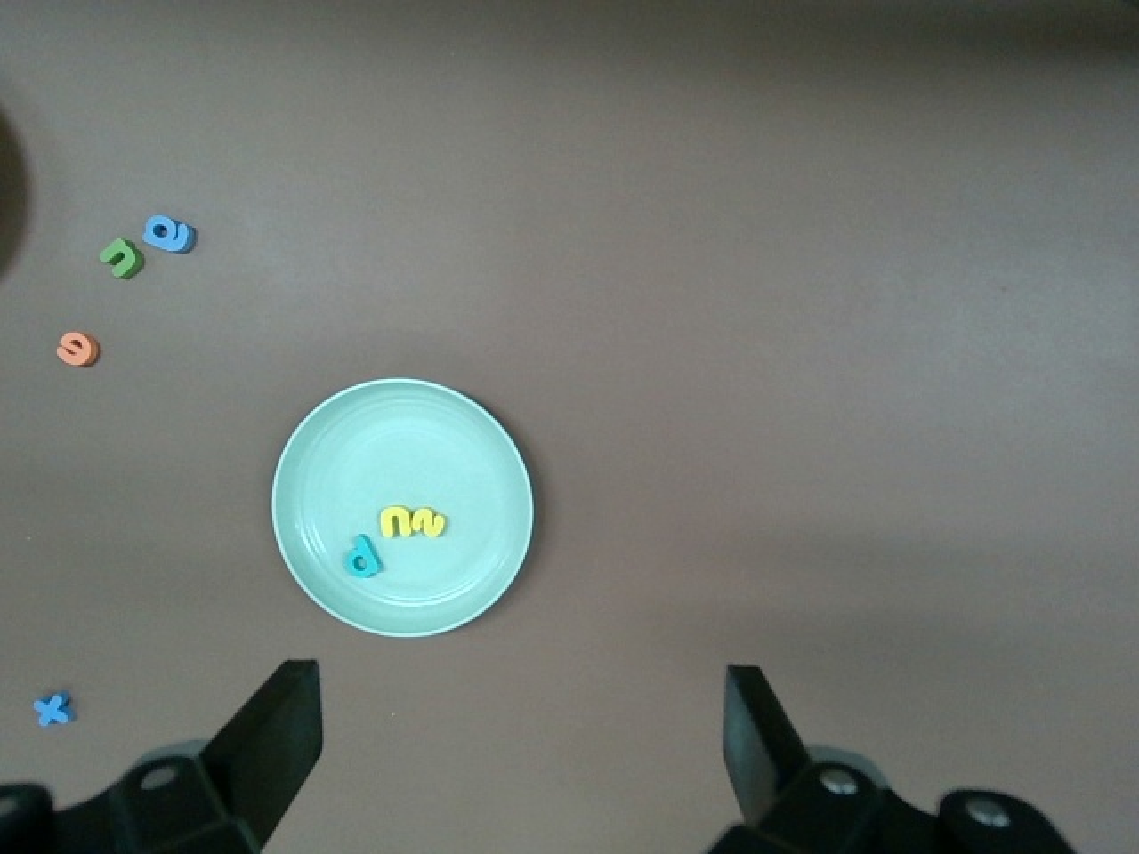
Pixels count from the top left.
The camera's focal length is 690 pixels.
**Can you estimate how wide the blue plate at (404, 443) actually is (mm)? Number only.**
198

